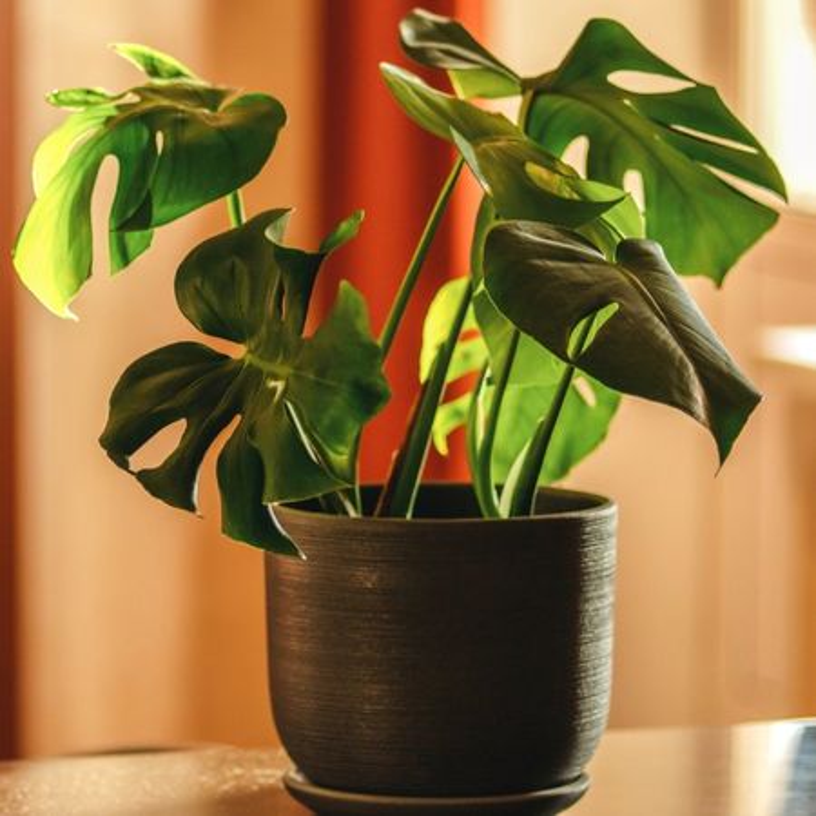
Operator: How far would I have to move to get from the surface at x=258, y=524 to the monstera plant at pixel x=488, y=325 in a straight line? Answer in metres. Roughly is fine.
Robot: 0.2 m.
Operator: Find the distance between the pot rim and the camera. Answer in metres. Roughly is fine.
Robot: 1.3 m.
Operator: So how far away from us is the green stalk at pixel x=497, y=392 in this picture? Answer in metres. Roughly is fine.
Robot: 1.4 m.
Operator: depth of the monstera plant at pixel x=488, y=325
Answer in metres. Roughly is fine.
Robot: 1.3 m.
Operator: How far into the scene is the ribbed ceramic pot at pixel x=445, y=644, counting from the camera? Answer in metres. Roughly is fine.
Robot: 1.3 m.
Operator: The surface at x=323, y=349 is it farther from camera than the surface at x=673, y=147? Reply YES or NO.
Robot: NO.
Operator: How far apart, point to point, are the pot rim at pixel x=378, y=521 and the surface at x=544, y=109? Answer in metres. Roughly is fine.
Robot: 0.3 m.
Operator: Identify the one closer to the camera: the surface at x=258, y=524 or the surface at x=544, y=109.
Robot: The surface at x=258, y=524.
